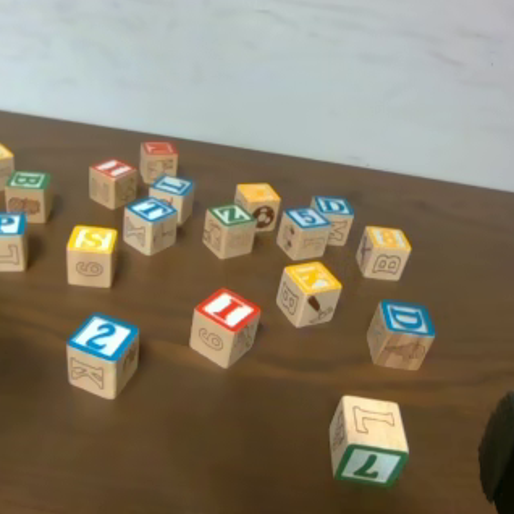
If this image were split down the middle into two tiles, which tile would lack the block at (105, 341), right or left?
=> right
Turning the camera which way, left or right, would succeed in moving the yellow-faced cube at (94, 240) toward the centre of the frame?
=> left
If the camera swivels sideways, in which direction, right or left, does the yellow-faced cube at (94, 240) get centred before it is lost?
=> left
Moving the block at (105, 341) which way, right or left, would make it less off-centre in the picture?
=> right
